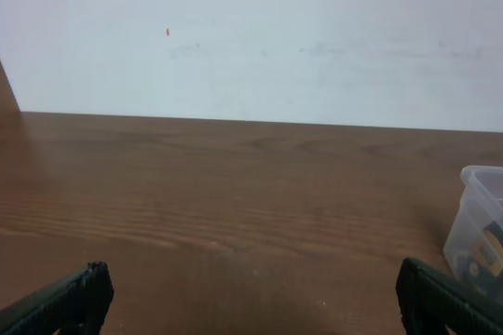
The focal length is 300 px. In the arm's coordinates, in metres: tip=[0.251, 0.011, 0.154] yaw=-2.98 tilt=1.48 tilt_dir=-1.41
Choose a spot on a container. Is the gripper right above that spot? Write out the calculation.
Container: at (473, 219)
Spot straight below the gripper: below the image
Offset right in the image ~ 0.203 m
Offset up in the image ~ 0.140 m
Image right, in the arm's axes = (cos(yaw), sin(yaw)) = (cos(-2.98), sin(-2.98)) = (-0.987, -0.161)
Image up, in the arm's axes = (-sin(yaw), cos(yaw)) = (0.161, -0.987)
Move = offset right * image right + offset up * image up = 0.203 * (-0.987, -0.161) + 0.140 * (0.161, -0.987) = (-0.178, -0.171) m
New position = tip + move = (0.251, 0.011) + (-0.178, -0.171) = (0.073, -0.160) m
Distance to move = sqrt((-0.178)**2 + (-0.171)**2) = 0.247 m
Lined up (within 0.02 m)? 0.247 >= 0.02, so no
